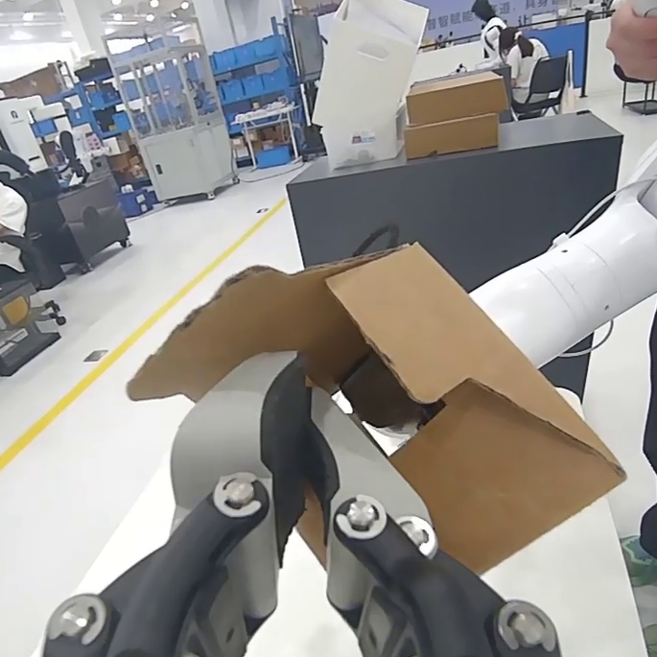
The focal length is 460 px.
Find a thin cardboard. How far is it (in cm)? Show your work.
Pixel: (474, 131)
Opposite edges: (405, 144), (498, 128)
Apparent span = √((498 - 405)² + (144 - 128)²) = 94 px
True span ≈ 20.5 cm
Depth = focal length × true span / apparent span = 460 × 20.5 / 94 = 100.3 cm
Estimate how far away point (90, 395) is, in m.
2.312
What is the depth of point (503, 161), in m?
0.970
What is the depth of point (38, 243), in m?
3.810
